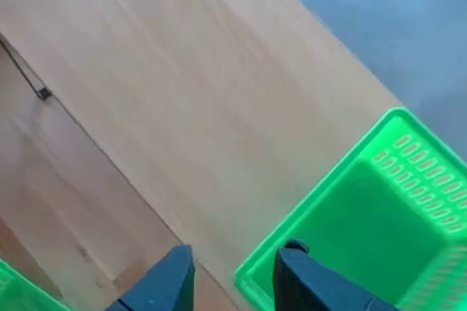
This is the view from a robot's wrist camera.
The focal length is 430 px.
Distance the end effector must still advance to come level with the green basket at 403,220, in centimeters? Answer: 18.5 cm
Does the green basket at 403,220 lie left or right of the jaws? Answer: Right
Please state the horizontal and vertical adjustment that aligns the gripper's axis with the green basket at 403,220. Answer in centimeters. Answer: Right 13.9 cm, down 7.4 cm
